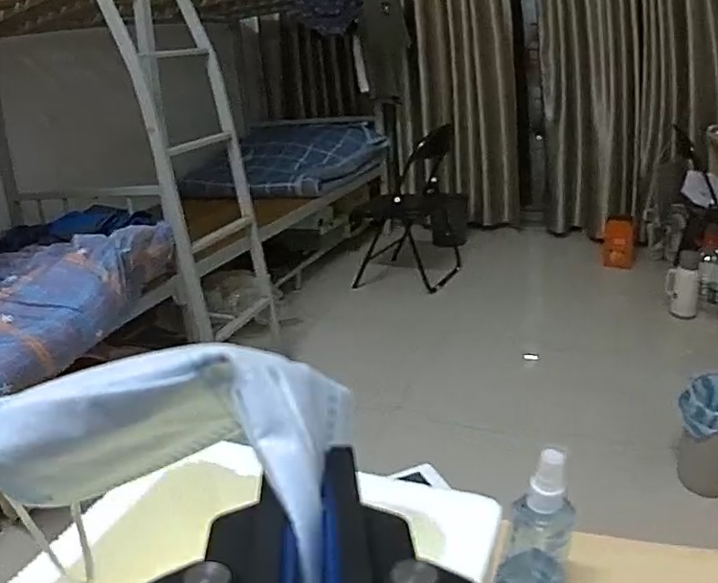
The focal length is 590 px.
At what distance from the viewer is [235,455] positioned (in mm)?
283

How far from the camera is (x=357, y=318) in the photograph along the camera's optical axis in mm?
2566

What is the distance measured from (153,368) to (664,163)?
3.233 m

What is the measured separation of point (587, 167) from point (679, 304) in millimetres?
1195

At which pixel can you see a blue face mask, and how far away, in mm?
[153,415], 115 mm

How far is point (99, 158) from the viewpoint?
265.9 cm

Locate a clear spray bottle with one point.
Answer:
(541,535)

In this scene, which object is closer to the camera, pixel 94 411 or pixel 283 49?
pixel 94 411

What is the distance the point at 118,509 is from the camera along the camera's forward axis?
0.244 metres

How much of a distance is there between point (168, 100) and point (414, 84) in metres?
1.470

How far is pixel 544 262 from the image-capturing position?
9.955 ft

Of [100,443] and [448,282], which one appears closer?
[100,443]

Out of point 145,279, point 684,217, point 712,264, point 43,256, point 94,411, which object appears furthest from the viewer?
point 684,217

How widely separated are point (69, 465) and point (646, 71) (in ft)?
11.304

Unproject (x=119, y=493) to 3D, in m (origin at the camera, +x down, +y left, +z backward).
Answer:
(0.097, 0.114, -0.253)

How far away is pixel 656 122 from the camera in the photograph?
2905mm

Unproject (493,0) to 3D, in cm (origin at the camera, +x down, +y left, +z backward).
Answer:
(-169.5, -81.3, -307.7)

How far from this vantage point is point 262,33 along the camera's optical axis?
3713mm

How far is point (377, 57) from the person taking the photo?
3149 mm
